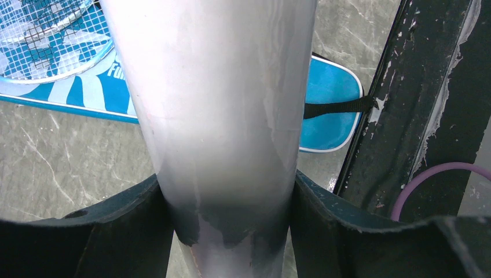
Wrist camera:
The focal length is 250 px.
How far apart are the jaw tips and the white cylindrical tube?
about 9.8 centimeters

